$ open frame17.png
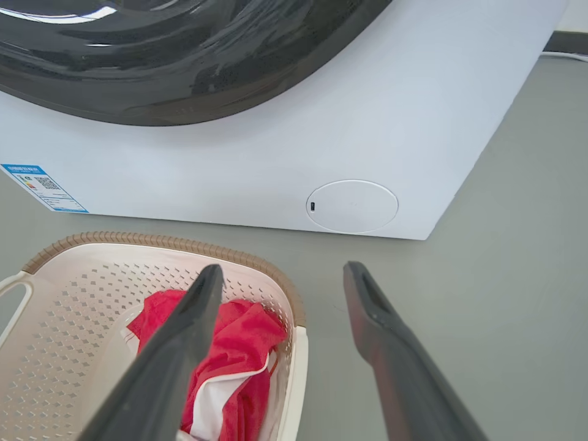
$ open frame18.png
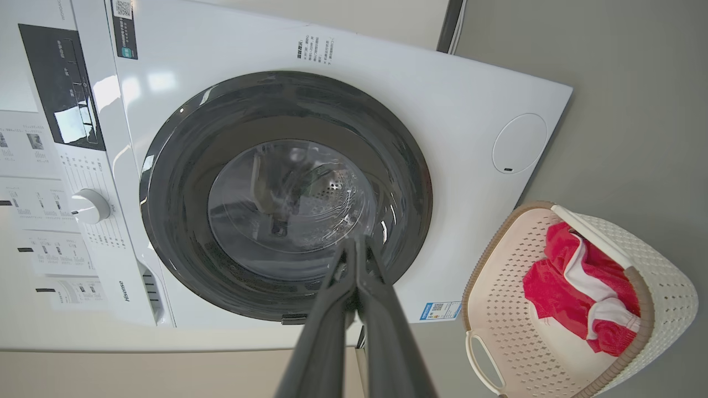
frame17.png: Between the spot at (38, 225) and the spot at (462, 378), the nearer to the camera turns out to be the spot at (462, 378).
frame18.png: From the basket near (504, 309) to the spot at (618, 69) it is 452 mm.
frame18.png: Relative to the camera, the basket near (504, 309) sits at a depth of 518 mm.
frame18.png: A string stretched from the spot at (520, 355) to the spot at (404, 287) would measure 266 mm.
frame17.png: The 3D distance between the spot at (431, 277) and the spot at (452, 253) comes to 49 mm.
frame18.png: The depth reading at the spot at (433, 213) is 565 mm.
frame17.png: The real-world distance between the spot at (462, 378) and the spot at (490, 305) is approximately 100 mm.
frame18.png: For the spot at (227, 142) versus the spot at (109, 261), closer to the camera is the spot at (227, 142).
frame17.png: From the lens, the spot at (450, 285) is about 396 mm away.
